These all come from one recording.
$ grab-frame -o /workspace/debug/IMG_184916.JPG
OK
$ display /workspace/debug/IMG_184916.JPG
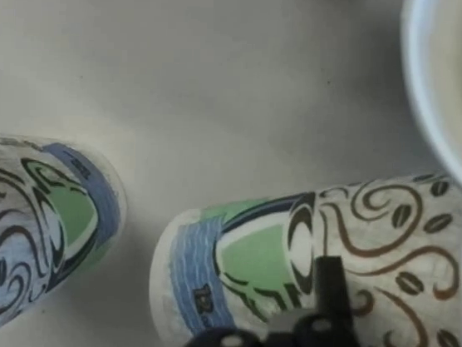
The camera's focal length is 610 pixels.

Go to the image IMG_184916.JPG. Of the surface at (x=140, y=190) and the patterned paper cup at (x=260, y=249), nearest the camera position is the patterned paper cup at (x=260, y=249).
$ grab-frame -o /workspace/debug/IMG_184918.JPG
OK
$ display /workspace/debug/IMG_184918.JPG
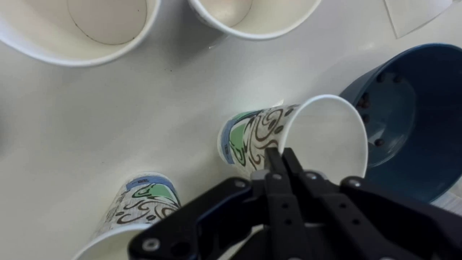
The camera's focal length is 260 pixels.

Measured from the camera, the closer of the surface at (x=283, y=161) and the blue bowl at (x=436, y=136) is the surface at (x=283, y=161).
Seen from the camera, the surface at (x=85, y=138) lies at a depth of 251 mm.
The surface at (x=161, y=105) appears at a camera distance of 259 mm.
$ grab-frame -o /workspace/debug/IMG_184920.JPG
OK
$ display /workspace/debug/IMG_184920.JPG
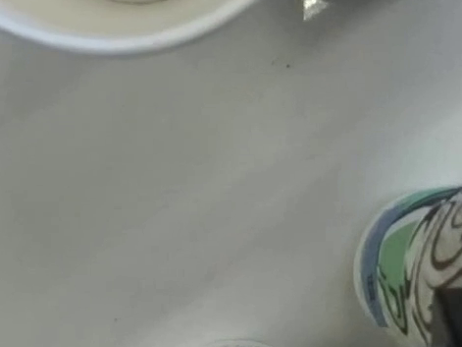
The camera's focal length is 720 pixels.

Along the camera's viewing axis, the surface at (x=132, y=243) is 269 mm out.
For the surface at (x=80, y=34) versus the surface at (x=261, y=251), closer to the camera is the surface at (x=80, y=34).
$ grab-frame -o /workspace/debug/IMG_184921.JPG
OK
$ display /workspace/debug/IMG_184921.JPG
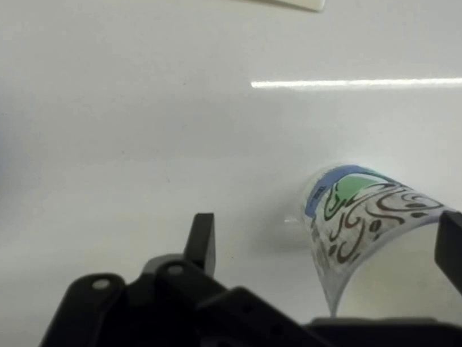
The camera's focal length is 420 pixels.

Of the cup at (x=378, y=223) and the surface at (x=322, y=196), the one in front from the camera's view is the cup at (x=378, y=223).
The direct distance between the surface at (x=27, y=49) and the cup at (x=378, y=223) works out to 201 mm.
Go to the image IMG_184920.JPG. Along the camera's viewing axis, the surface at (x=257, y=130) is 264 mm out.
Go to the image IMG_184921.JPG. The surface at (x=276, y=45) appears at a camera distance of 240 mm.
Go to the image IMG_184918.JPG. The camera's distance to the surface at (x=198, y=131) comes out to 276 mm.
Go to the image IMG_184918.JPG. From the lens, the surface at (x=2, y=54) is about 216 mm away.
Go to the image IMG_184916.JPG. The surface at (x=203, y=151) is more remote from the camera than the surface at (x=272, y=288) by 81 mm.
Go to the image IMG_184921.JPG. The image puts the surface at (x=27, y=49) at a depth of 230 mm.
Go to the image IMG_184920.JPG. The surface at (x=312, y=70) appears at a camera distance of 261 mm.
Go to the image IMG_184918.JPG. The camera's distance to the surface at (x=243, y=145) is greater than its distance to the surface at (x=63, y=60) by 84 mm.
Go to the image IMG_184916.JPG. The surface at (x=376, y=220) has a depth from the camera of 173 mm.
